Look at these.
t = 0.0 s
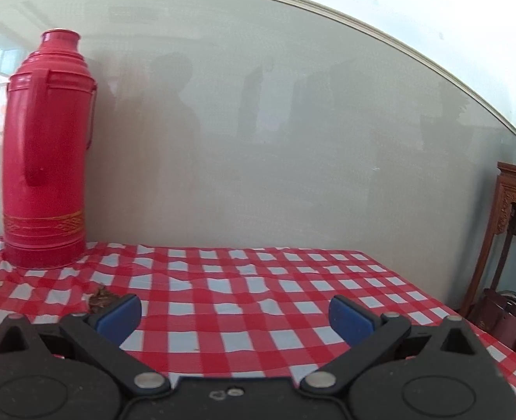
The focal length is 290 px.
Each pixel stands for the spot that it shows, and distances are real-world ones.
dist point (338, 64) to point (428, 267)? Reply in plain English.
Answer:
That's roughly 65.0 cm.
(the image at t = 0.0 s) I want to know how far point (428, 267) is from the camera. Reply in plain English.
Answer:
It's 79.0 cm away.
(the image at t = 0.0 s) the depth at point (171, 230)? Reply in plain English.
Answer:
I'd estimate 53.1 cm.
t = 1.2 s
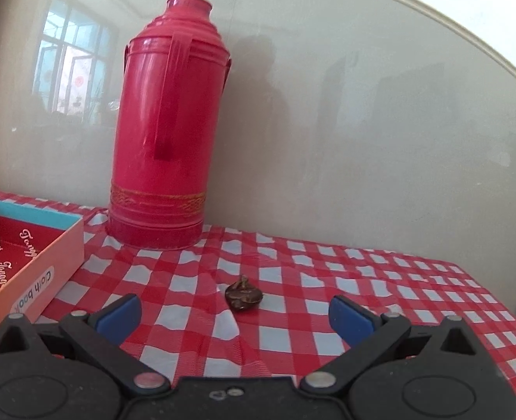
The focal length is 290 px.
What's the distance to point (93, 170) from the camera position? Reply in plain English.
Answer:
About 48.4 cm.
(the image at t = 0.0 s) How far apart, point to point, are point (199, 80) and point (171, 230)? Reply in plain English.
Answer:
28.5 cm or so.
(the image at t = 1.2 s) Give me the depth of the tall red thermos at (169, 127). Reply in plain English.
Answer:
It's about 32.7 cm away.
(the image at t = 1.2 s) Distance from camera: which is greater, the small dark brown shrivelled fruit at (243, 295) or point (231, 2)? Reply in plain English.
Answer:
Point (231, 2) is further.
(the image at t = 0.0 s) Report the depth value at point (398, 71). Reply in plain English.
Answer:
It's about 61.9 cm away.
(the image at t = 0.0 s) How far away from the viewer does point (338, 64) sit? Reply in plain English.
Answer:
Somewhere near 56.6 cm.
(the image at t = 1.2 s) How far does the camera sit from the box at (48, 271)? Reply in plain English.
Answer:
Its depth is about 20.6 cm.
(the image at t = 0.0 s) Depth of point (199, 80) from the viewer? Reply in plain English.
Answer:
The depth is 49.1 cm.
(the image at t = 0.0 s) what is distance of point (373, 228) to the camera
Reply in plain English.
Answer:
Somewhere near 68.0 cm.
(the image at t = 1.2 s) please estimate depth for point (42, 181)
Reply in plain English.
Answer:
47.7 cm.
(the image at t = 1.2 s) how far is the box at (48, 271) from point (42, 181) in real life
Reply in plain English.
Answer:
Somewhere around 38.9 cm.
